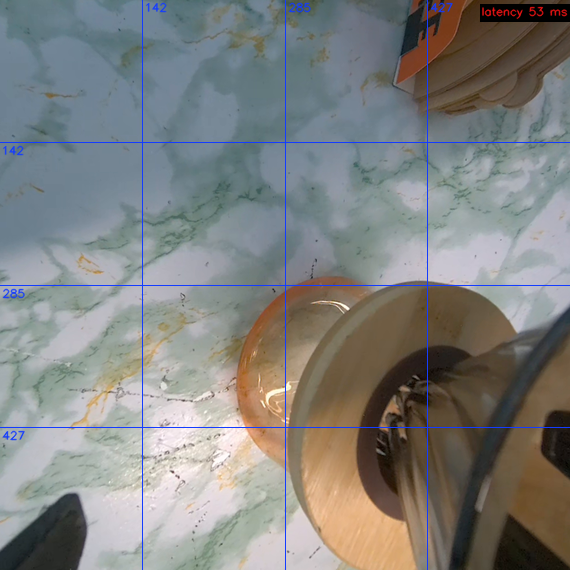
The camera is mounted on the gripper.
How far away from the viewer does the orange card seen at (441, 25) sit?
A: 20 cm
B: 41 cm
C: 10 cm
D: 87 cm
A
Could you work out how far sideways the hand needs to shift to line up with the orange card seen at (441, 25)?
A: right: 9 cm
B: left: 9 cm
A
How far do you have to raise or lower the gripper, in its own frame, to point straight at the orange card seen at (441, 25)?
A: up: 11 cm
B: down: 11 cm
A
